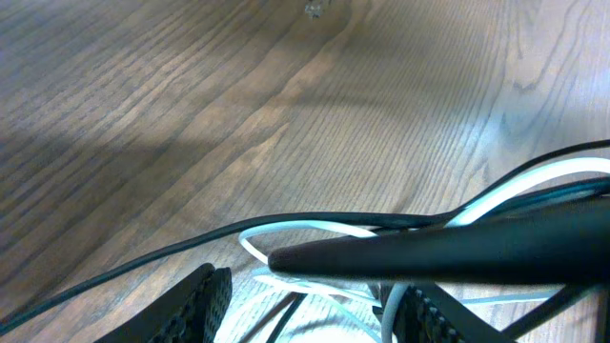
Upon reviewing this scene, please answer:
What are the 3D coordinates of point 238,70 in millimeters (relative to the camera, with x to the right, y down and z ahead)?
(-51, -75, 228)

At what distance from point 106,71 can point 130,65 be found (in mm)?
15

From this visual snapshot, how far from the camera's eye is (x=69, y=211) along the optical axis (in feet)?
0.55

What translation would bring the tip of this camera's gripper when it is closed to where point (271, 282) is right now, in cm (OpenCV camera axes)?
(-2.2, 3.8, 10.4)

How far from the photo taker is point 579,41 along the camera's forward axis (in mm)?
465

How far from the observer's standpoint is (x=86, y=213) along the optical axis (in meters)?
0.17

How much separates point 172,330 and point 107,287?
134 mm

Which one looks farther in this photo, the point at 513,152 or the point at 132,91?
the point at 513,152

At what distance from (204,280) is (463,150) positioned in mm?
291

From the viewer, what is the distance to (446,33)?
0.34m

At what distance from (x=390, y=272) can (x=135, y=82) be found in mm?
200

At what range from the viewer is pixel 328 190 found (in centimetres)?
23.2

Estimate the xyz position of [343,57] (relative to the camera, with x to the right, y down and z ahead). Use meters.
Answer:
(0.032, -0.100, 0.271)

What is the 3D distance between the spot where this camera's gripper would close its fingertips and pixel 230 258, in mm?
111

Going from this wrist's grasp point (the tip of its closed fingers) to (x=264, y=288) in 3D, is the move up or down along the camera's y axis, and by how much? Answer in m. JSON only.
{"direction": "down", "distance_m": 0.040}

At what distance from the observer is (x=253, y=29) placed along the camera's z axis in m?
0.24

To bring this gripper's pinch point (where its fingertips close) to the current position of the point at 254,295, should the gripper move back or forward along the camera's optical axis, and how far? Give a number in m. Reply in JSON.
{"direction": "forward", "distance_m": 0.098}

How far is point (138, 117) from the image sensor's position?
193mm

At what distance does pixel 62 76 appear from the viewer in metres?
0.18

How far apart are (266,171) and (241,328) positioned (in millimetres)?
100

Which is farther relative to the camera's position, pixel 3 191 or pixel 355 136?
pixel 355 136

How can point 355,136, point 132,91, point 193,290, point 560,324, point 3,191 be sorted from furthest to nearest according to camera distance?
point 560,324, point 355,136, point 132,91, point 3,191, point 193,290

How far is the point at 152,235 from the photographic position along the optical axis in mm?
179

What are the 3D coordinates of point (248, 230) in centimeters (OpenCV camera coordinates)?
(-3.8, 3.8, 20.2)

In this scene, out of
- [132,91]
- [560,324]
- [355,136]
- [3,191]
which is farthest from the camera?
[560,324]

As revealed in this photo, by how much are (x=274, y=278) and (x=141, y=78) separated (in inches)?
6.13

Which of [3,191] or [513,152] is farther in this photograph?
[513,152]
